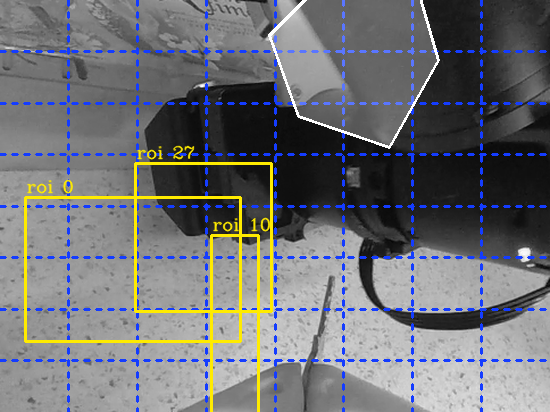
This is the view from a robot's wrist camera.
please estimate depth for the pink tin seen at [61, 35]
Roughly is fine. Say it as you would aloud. Twenty-two centimetres
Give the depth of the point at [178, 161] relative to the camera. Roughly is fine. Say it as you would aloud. Nineteen centimetres
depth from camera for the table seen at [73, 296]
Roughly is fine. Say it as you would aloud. Twenty-three centimetres
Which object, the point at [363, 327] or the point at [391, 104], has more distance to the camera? The point at [363, 327]
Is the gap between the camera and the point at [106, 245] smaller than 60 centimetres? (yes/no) Yes
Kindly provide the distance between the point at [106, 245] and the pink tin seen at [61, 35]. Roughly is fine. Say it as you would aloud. Eleven centimetres
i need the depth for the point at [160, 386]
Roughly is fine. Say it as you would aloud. Twenty-two centimetres
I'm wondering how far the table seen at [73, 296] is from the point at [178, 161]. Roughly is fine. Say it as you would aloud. Ten centimetres
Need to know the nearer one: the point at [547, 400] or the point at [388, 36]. The point at [388, 36]
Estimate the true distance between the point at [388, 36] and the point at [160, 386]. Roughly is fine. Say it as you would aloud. Twenty-one centimetres
